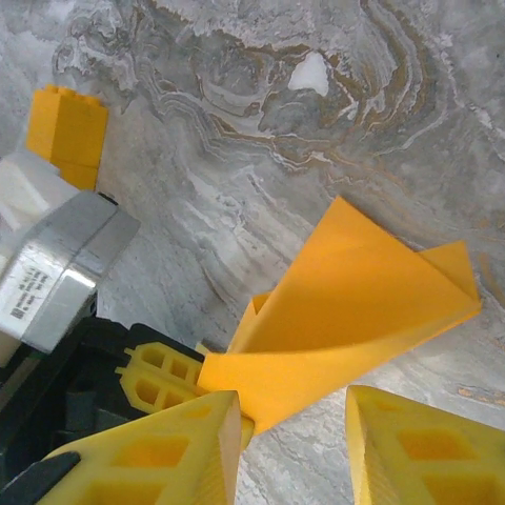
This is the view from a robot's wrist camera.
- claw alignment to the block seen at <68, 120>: left 5.2 in and up 1.6 in
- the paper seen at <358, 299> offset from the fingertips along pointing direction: 2.8 in
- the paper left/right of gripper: right
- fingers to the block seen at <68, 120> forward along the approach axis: 7.3 in
